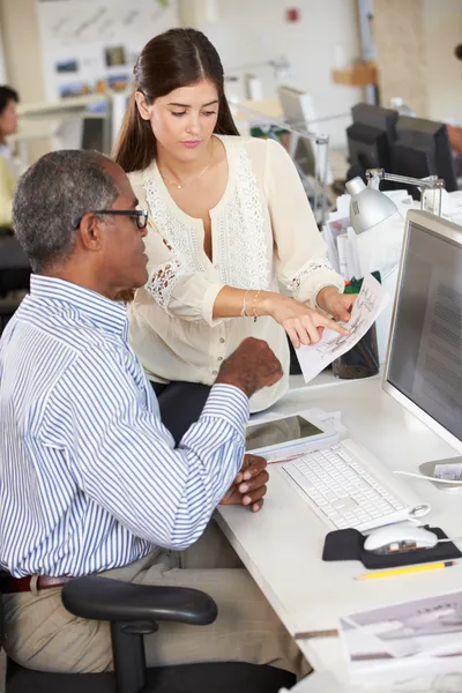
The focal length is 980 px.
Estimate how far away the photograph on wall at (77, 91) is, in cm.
863.3
